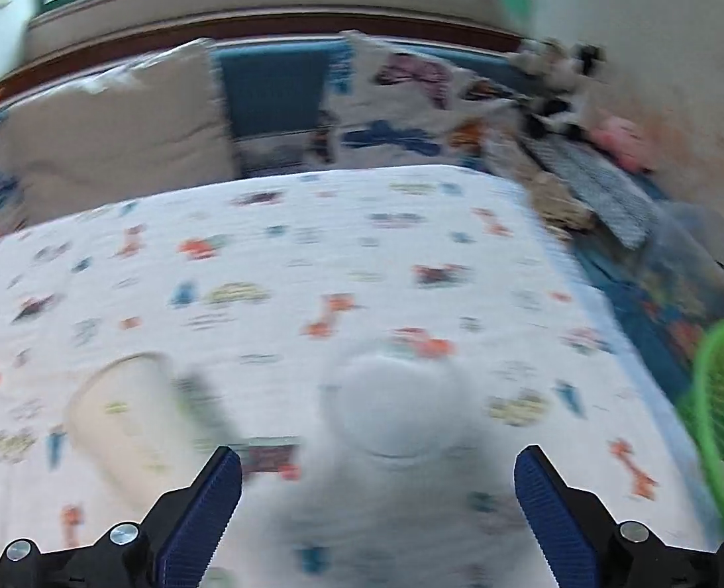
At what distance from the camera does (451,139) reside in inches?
40.90

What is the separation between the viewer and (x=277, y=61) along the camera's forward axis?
38.10 inches

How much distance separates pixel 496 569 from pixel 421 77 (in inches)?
43.51

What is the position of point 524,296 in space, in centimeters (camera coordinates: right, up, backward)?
(14.4, 0.0, -34.3)

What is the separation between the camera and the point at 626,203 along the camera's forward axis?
87.0 cm

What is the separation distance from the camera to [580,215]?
0.965 metres

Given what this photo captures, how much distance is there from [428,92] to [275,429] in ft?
3.361

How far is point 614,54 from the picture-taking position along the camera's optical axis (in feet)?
3.149

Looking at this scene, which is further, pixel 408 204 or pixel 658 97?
pixel 658 97

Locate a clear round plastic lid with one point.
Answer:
[397, 406]

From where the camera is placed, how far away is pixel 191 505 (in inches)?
3.02

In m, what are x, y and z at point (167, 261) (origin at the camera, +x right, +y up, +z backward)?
(-0.177, 0.033, -0.342)

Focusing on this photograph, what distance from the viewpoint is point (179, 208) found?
15.98 inches

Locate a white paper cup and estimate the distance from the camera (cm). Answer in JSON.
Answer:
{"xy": [132, 423], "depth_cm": 16.9}

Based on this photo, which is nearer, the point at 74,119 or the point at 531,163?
the point at 74,119

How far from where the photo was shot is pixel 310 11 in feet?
3.800

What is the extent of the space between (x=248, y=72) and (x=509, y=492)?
1.113 meters

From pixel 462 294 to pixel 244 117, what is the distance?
3.061 feet

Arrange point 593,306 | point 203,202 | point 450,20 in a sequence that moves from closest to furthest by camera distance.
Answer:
point 593,306 < point 203,202 < point 450,20
